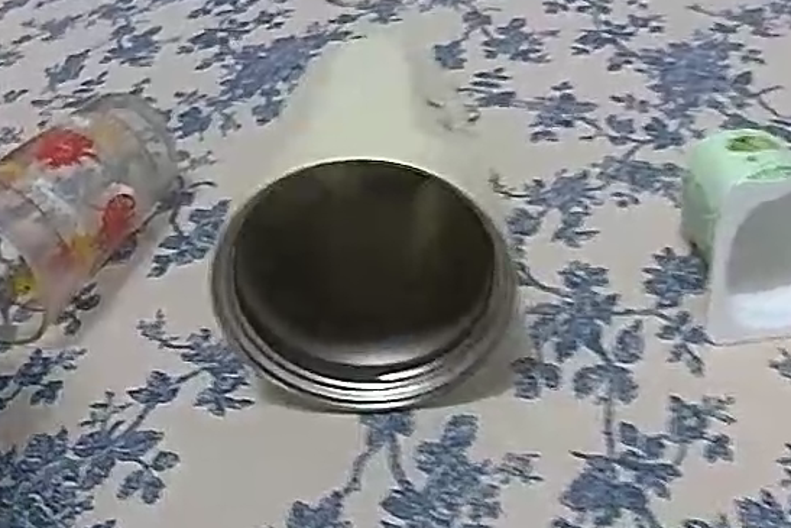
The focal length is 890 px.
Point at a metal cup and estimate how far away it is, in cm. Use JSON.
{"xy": [362, 258], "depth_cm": 29.6}
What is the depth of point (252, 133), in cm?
43.5
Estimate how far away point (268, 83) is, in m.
0.478
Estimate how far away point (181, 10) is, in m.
0.582
